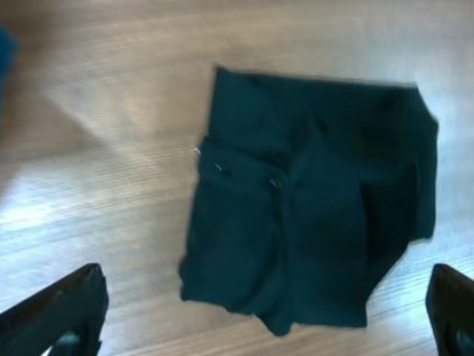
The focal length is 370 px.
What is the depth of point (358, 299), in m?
0.31
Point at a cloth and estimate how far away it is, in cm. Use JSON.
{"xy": [313, 199], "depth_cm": 27.0}
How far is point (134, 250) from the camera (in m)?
0.31
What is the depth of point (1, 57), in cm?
23.9
